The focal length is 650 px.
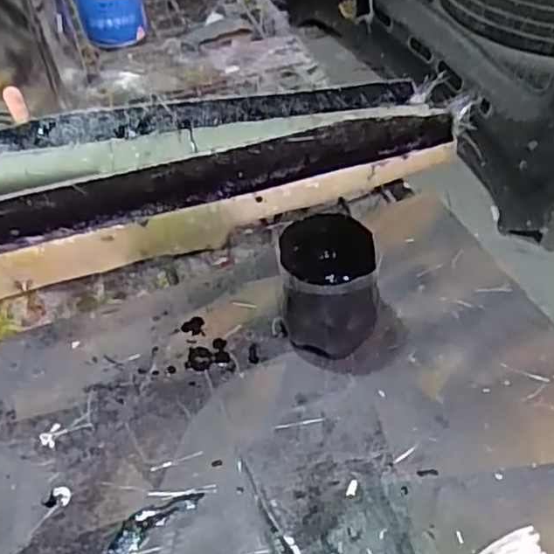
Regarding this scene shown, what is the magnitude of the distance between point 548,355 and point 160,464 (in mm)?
404

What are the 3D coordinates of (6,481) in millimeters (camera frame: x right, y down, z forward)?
(-243, 185, 612)

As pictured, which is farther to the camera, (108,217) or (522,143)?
(522,143)

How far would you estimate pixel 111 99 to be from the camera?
40.67 inches

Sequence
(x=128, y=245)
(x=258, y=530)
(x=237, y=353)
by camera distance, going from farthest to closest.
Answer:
(x=128, y=245) > (x=237, y=353) > (x=258, y=530)

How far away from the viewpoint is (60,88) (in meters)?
1.038

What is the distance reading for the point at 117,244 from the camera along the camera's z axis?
76.9 centimetres

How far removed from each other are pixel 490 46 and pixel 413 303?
1499 mm

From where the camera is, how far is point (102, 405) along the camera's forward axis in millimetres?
665

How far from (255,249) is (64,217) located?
0.236 metres

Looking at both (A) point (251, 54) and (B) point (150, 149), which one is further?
(A) point (251, 54)

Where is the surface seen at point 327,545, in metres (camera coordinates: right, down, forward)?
(0.044, 0.229, 0.555)

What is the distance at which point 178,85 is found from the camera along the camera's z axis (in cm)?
105.7

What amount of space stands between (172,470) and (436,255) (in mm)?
383

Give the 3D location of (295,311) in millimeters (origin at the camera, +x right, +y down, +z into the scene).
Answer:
(19, 34, 634)

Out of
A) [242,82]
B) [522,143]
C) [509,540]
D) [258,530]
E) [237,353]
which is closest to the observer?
[509,540]

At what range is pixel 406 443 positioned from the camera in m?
0.618

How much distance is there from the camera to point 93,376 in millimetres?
687

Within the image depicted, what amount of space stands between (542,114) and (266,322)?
119.2cm

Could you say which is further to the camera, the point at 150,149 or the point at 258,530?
the point at 150,149

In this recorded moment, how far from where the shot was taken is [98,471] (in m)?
0.617

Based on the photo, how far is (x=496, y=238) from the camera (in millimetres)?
1843

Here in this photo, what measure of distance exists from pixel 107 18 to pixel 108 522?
825 millimetres
